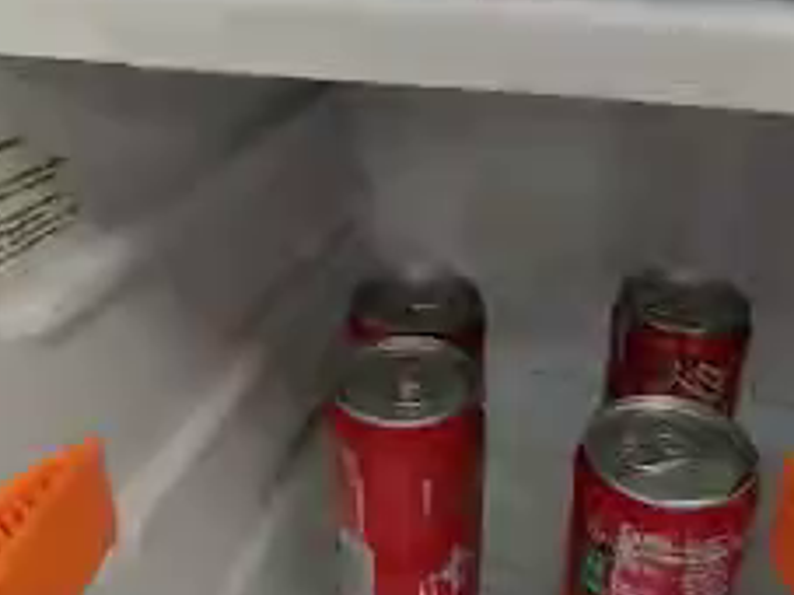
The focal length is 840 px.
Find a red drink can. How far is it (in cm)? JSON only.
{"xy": [424, 299], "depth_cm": 34.7}
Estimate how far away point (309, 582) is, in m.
0.37
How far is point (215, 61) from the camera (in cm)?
15.9
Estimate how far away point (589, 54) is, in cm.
14.5
